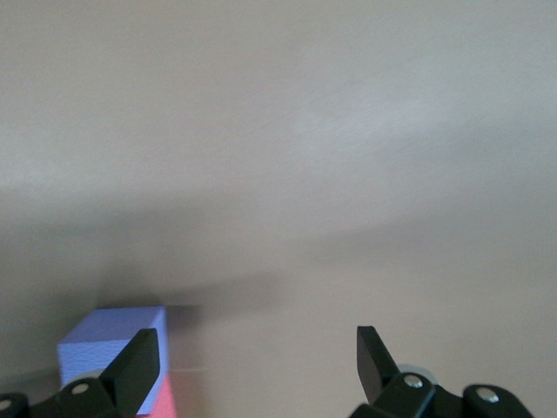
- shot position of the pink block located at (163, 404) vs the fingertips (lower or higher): lower
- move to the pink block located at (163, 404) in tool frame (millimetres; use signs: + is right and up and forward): [-92, -127, 119]
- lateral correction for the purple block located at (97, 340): left
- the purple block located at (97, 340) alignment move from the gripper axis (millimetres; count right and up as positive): [-120, -42]
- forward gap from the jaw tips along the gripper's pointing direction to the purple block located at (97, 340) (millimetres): 73
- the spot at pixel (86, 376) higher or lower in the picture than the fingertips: lower
